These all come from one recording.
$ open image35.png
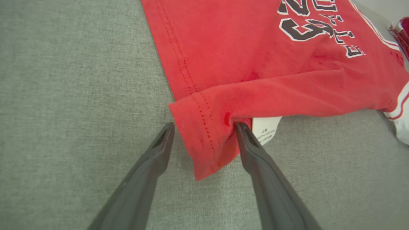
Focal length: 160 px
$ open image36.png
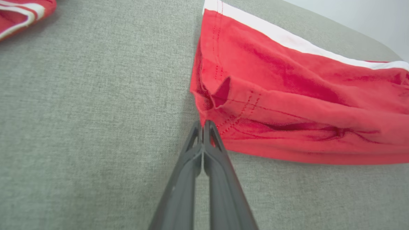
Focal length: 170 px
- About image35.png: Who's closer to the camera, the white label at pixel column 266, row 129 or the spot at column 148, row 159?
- The spot at column 148, row 159
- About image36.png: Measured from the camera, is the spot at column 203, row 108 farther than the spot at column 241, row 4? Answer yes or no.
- No
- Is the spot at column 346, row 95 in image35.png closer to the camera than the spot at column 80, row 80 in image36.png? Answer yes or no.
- No
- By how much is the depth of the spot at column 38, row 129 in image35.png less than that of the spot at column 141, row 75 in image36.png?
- 0.037 m
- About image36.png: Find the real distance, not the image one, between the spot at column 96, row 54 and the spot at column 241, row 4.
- 0.198 m
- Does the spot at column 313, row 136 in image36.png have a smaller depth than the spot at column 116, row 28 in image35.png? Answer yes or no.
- No
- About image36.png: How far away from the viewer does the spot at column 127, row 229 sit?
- 0.090 m
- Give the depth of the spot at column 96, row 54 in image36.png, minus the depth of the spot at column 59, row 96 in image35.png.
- 0.027 m
